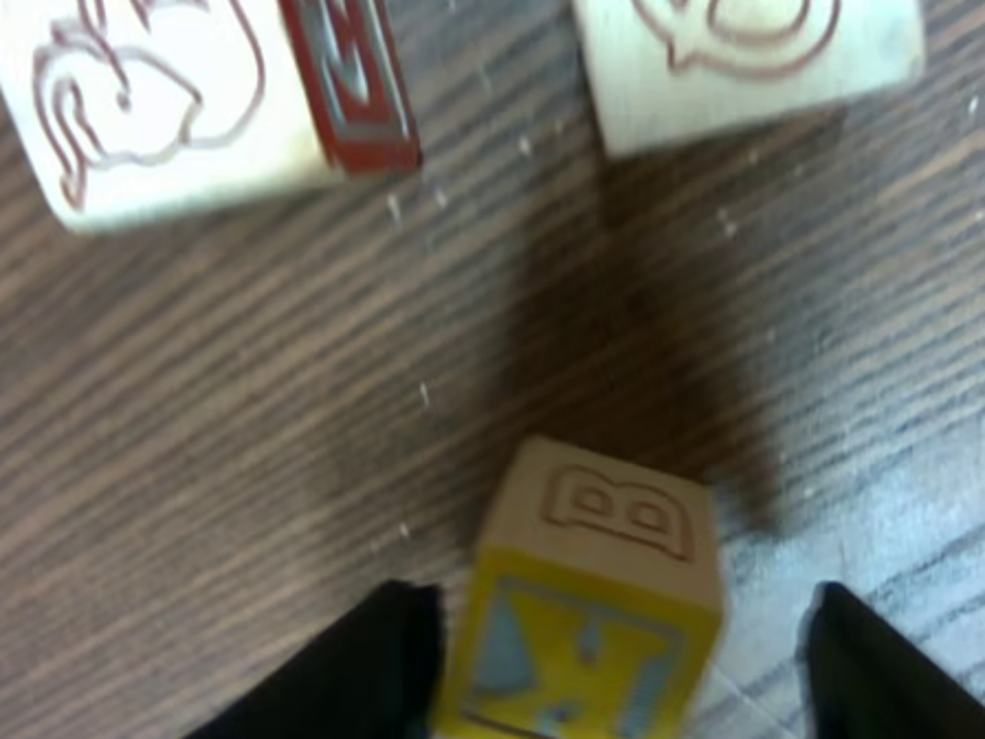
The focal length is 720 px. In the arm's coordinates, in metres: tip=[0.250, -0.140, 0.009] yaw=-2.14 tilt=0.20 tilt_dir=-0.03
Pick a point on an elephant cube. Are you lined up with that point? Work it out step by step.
Elephant cube: at (592, 619)
Spot straight below the gripper: (591, 622)
Gap right in the picture ~ 0.001 m
Gap up in the picture ~ 0.008 m
Picture right, in the arm's axes = (cos(yaw), sin(yaw)) = (cos(-2.14), sin(-2.14)) = (-0.539, -0.842)
Picture up, in the arm's axes = (-sin(yaw), cos(yaw)) = (0.842, -0.539)
Move = gap right * picture right + gap up * picture up = 0.001 * (-0.539, -0.842) + 0.008 * (0.842, -0.539) = (0.006, -0.005) m
Goal = tip + move = (0.250, -0.140) + (0.006, -0.005) = (0.256, -0.145) m
Length of the move = sqrt(0.006**2 + (-0.005)**2) = 0.008 m
Lined up (within 0.02 m)? 0.008 < 0.02, so yes
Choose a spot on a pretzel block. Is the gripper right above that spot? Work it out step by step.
Pretzel block: at (720, 49)
Spot straight below the gripper: (591, 622)
Gap right in the picture ~ 0.013 m
Gap up in the picture ~ 0.069 m
Picture right, in the arm's axes = (cos(yaw), sin(yaw)) = (cos(-2.14), sin(-2.14)) = (-0.539, -0.842)
Picture up, in the arm's axes = (-sin(yaw), cos(yaw)) = (0.842, -0.539)
Move = gap right * picture right + gap up * picture up = 0.013 * (-0.539, -0.842) + 0.069 * (0.842, -0.539) = (0.051, -0.048) m
Goal = tip + move = (0.250, -0.140) + (0.051, -0.048) = (0.301, -0.188) m
Length of the move = sqrt(0.051**2 + (-0.048)**2) = 0.070 m
Lined up (within 0.02 m)? 0.070 >= 0.02, so no
